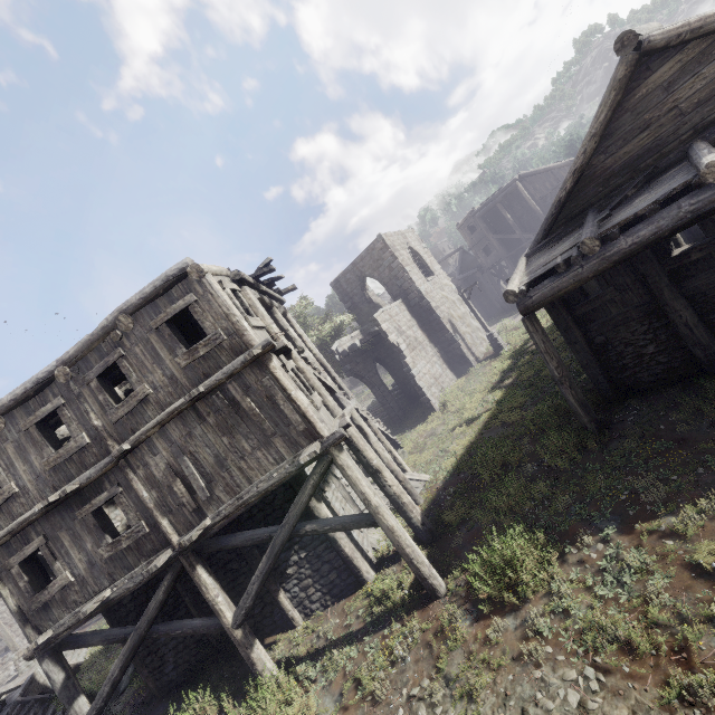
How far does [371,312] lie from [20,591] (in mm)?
22797

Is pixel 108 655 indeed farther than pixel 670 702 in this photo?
Yes

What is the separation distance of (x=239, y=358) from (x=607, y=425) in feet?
34.2

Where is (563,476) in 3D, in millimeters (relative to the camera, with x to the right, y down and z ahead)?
(5495, 3172, 9531)

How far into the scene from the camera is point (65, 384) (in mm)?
9328

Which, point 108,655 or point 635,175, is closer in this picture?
point 635,175

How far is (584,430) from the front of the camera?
10539 mm

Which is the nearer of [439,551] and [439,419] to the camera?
[439,551]

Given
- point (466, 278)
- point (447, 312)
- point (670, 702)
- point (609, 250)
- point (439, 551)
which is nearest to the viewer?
point (670, 702)

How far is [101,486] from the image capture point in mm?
9219

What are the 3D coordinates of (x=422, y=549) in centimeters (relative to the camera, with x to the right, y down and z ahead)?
(194, 568, 1060)

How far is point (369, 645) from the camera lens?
332 inches

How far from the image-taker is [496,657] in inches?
249

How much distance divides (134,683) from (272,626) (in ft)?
21.5

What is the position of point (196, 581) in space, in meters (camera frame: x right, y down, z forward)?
(-4.01, 5.57, 8.88)

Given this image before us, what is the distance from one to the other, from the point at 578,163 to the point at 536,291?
3506 mm

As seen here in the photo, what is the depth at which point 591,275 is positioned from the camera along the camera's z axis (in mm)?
8578

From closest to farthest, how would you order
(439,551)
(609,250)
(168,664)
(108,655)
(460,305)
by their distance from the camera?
(609,250), (439,551), (168,664), (108,655), (460,305)

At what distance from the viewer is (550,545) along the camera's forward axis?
283 inches

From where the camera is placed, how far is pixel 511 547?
24.4 feet

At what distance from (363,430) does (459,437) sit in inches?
222

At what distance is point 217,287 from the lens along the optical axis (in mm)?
9070

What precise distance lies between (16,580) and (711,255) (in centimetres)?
1932
